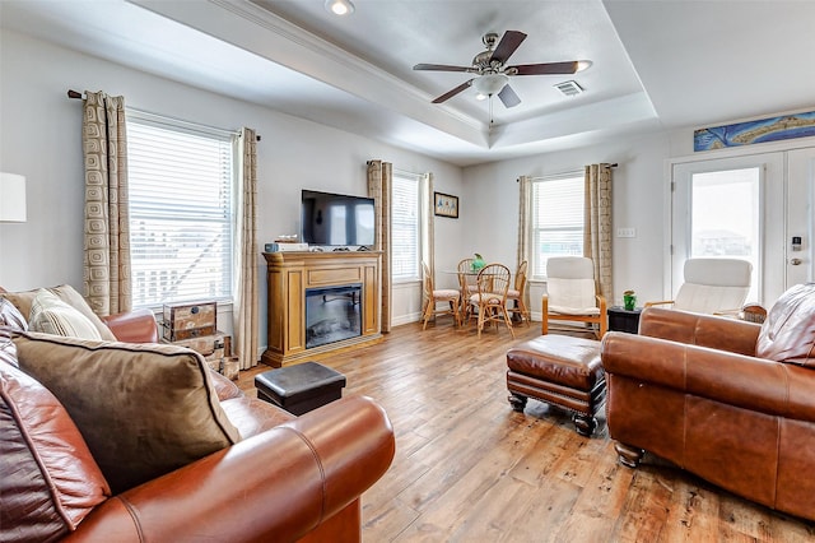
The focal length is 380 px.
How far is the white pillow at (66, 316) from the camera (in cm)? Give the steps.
Opposite edges: (28, 321), (101, 336)
True size ≈ 25.2 cm
Size in the image = √((101 - 28)² + (336 - 321)²) = 75 px
Depth = focal length · true size / size in the image = 380 · 25.2 / 75 = 127.7 cm
